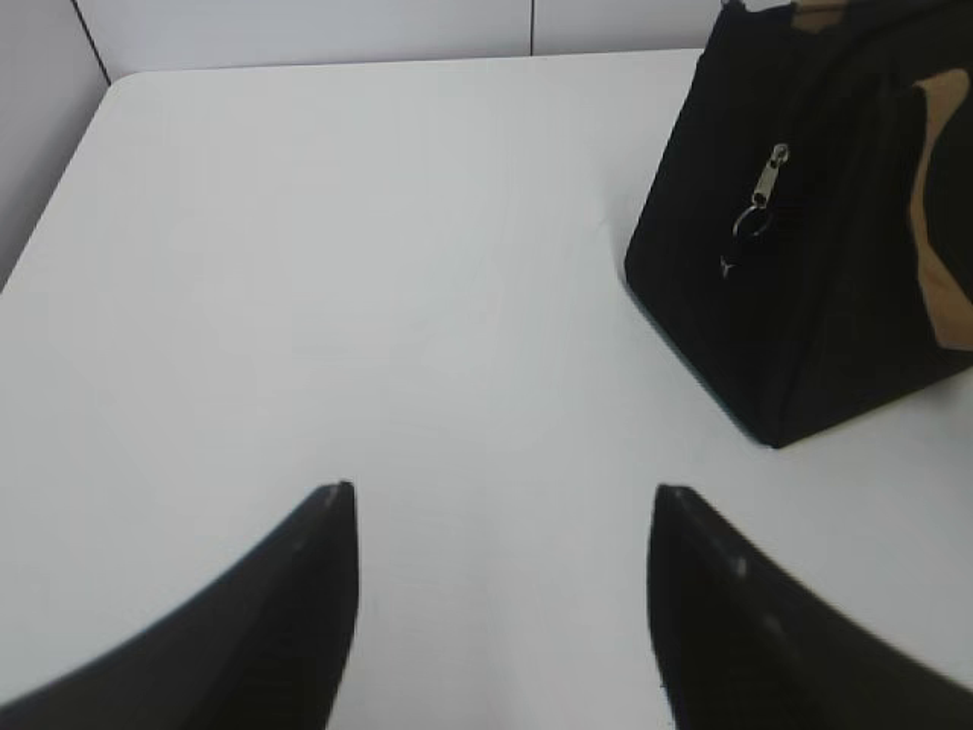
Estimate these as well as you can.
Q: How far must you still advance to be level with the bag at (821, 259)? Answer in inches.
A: 9.3 in
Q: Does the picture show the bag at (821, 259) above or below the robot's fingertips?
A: Above
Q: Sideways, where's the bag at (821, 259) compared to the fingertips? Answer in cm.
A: Right: 15.0 cm
